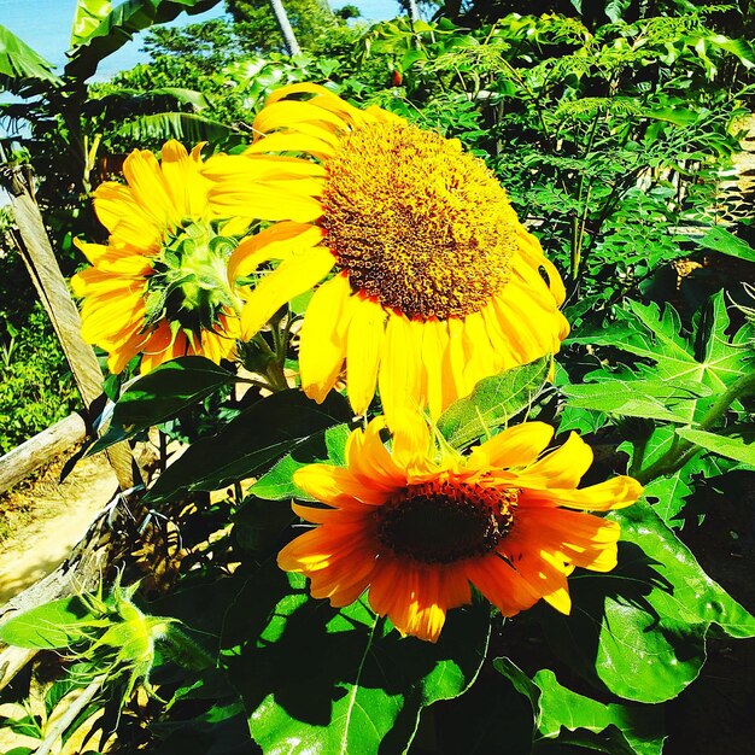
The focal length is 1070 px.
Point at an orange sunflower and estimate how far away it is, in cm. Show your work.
Position in the image: (455, 522)
Edge pixels: (281, 551), (639, 493)
Apparent size = √((639 − 281)² + (551 − 493)²) = 363 px
True size ≈ 15.8 cm
Distance = focal length × true size ÷ apparent size = 1070 × 15.8 ÷ 363 = 46.6 cm
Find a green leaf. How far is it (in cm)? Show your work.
Position in the image: (249, 444)
Edge pixels: (145, 497), (343, 398)
Apparent size = √((343 − 145)² + (497 − 398)²) = 221 px
True size ≈ 11.3 cm
Distance = focal length × true size ÷ apparent size = 1070 × 11.3 ÷ 221 = 54.7 cm
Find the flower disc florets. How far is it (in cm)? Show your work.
Position in the image: (417, 221)
Edge pixels: (340, 141), (490, 298)
Apparent size = √((490 − 340)² + (298 − 141)²) = 217 px
True size ≈ 10.1 cm
Distance = focal length × true size ÷ apparent size = 1070 × 10.1 ÷ 217 = 49.8 cm
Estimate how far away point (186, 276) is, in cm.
51.9
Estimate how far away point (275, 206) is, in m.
0.49
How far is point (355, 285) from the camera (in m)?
0.49
